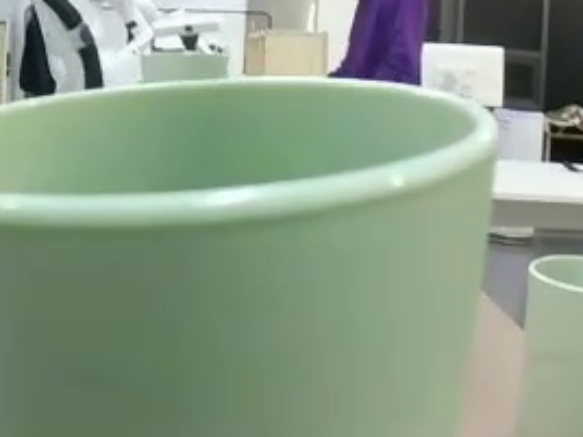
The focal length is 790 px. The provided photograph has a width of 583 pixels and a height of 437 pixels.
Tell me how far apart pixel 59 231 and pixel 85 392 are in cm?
1.6

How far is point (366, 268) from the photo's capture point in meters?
0.069

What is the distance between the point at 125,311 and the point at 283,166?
0.213 ft

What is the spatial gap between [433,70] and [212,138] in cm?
513.8

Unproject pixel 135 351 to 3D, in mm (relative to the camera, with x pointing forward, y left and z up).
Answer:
(65, 13, -12)

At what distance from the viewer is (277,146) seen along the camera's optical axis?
0.412 ft

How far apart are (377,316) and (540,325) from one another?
1.426 ft

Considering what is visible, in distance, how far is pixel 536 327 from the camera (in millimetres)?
481

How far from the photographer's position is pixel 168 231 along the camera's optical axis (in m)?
0.062

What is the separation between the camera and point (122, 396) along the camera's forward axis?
0.067 m

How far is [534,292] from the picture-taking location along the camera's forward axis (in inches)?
18.87

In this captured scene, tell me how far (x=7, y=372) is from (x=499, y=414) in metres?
0.633

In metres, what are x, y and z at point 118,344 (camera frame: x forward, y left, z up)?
(0.065, 0.015, -0.011)

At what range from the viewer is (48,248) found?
62mm

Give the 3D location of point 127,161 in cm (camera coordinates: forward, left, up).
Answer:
(12.5, 2.7, 0.9)

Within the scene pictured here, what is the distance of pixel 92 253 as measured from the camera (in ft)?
0.203

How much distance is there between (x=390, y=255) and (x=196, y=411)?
22 mm

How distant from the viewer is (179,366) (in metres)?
0.066
